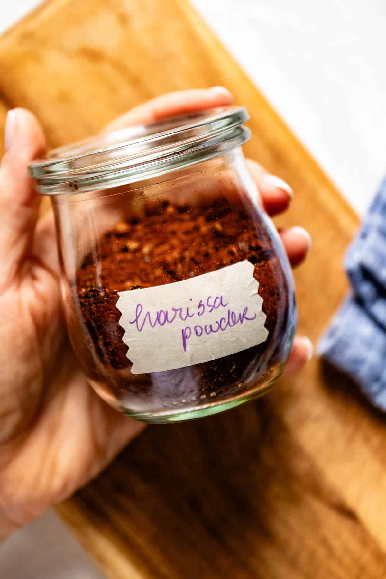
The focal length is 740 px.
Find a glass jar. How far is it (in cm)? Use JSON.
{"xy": [169, 266], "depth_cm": 21.3}
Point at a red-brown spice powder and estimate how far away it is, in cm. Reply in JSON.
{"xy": [169, 263], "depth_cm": 21.3}
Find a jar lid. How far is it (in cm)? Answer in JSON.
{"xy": [141, 151], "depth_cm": 21.3}
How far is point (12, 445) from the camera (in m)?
0.276
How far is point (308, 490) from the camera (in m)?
0.308
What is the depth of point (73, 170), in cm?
21.6
